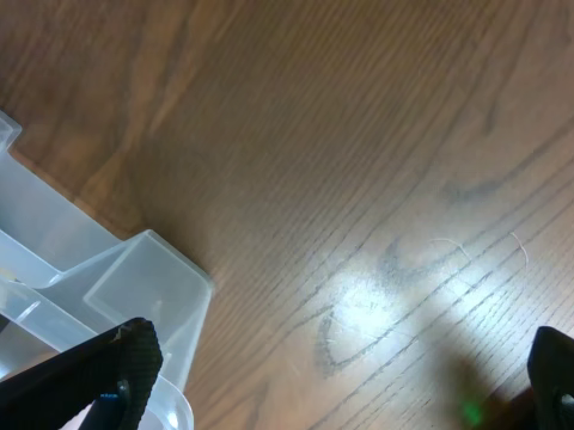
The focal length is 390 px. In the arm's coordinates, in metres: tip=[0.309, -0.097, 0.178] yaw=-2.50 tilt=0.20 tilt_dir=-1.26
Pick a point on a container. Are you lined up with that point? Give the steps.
Container: pixel (69, 280)
Where the gripper would land: (322, 199)
Error right in the picture ~ -0.186 m
Error up in the picture ~ -0.060 m
Picture right, in the arm's axes = (cos(yaw), sin(yaw)) = (cos(-2.50), sin(-2.50)) = (-0.801, -0.598)
Picture up, in the arm's axes = (-sin(yaw), cos(yaw)) = (0.598, -0.801)
Move = error right * picture right + error up * picture up = -0.186 * (-0.801, -0.598) + (-0.060) * (0.598, -0.801) = (0.113, 0.159) m
Target = tip + move = (0.309, -0.097) + (0.113, 0.159) = (0.422, 0.062) m
Distance to move = sqrt(0.113**2 + 0.159**2) = 0.195 m
Lined up (within 0.02 m)? 0.195 >= 0.02, so no
